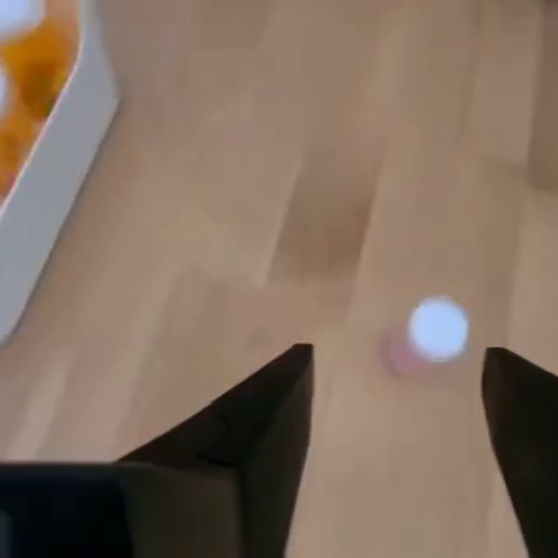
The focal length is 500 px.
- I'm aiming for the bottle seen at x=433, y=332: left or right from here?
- Right
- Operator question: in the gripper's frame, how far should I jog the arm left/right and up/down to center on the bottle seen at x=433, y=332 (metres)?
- Right: 0.023 m, down: 0.039 m
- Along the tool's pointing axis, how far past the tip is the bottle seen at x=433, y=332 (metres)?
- 0.101 m
